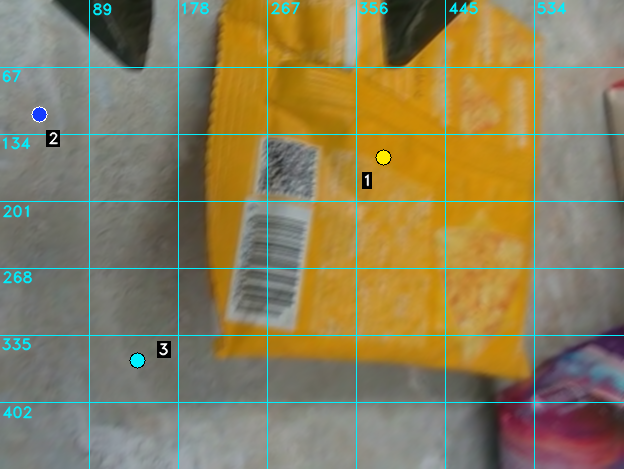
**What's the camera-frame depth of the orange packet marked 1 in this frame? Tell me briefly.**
Depth: 15.3 cm.

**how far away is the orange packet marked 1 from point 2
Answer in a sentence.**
It comes to 8.6 cm.

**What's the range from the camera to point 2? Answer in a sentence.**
The camera is 12.3 cm from point 2.

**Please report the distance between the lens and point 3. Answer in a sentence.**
It's 13.8 cm away.

